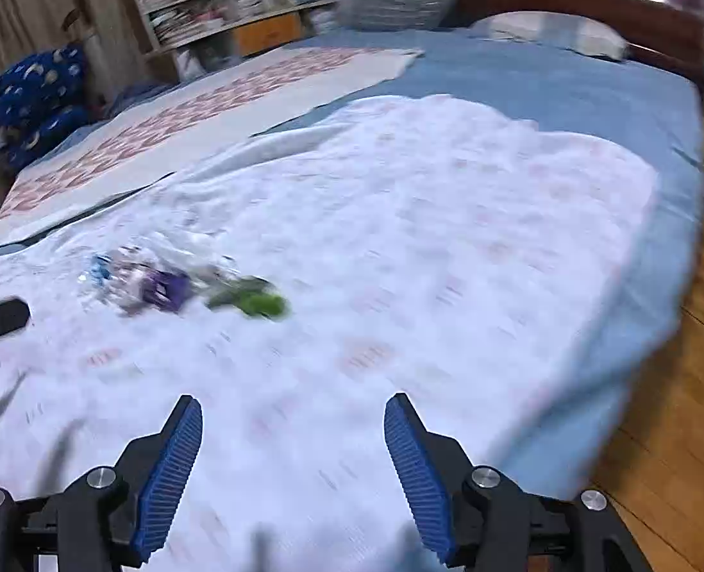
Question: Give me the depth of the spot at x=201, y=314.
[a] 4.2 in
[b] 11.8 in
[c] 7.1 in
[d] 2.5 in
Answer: [b]

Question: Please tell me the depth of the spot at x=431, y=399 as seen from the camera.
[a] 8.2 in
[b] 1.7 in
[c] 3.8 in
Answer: [a]

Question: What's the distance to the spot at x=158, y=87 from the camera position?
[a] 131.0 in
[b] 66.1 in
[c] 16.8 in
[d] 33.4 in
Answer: [b]

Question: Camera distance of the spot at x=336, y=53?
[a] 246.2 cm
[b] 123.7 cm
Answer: [b]

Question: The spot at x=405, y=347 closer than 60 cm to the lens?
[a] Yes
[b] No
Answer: [a]

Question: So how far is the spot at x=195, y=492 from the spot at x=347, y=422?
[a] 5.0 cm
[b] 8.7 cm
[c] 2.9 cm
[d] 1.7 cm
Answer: [b]

